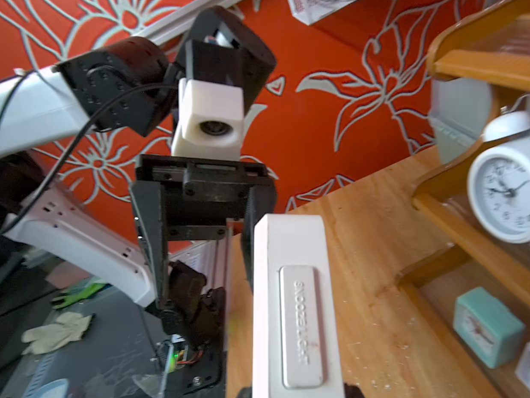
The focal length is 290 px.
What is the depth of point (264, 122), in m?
0.668
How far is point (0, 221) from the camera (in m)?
0.334
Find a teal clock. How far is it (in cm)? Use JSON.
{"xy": [489, 328], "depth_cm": 30.2}
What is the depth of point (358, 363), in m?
0.408
